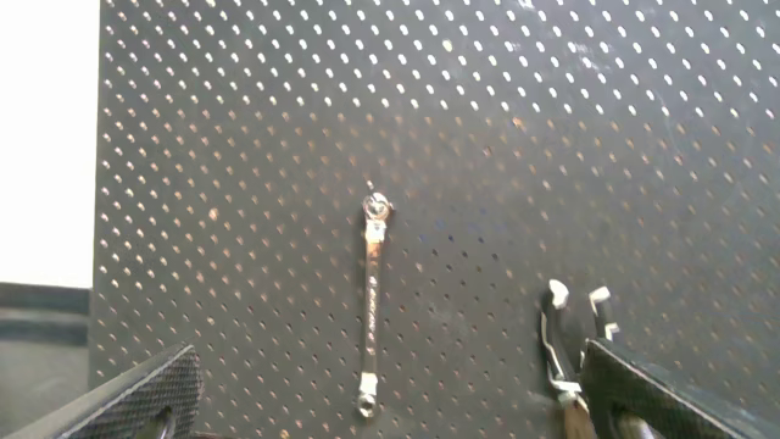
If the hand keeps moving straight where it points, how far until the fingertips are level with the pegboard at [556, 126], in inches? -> 10.7 inches.
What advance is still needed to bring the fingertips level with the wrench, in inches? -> 9.5 inches forward.
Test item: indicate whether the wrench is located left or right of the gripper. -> The answer is left.
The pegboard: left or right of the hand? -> Right, judging by the image.
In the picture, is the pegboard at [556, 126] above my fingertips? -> Yes.
